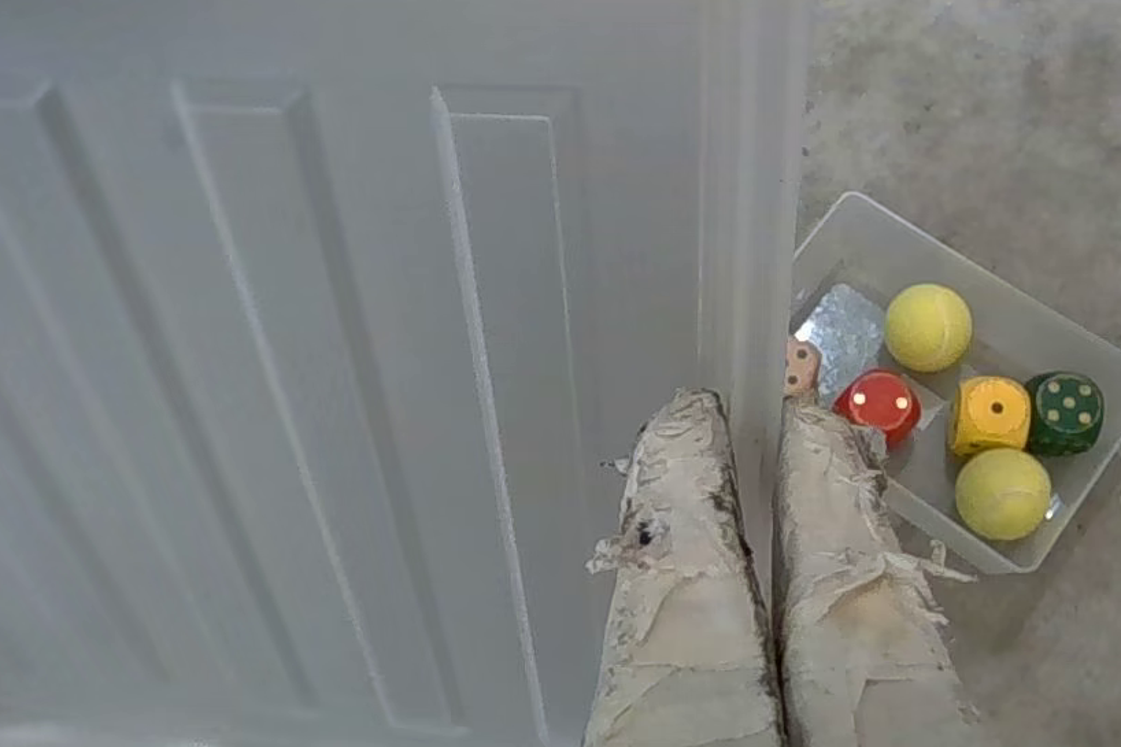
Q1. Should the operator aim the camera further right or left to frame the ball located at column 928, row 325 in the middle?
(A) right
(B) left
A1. (A) right

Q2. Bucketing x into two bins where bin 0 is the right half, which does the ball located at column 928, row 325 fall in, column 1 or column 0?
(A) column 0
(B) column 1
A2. (A) column 0

